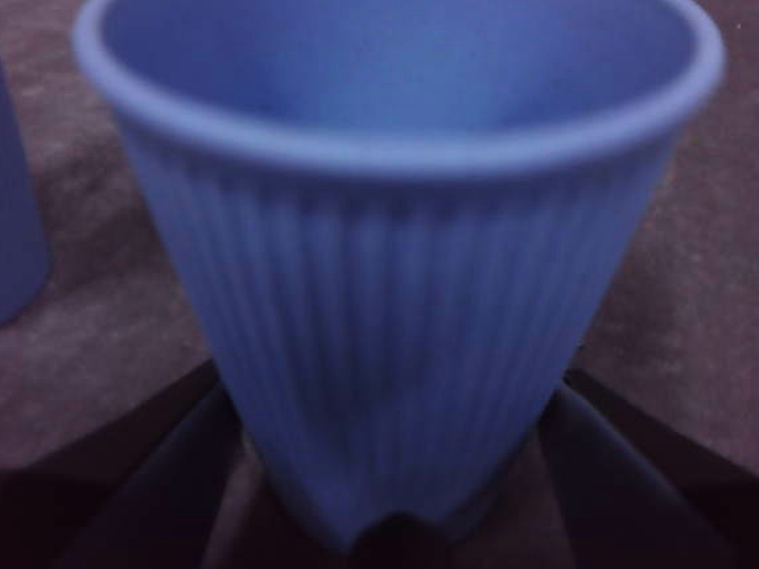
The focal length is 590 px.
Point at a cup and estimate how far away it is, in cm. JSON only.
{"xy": [394, 239], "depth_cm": 5.8}
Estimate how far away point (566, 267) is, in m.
0.067
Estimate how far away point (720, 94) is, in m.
0.301
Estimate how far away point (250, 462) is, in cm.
13.9
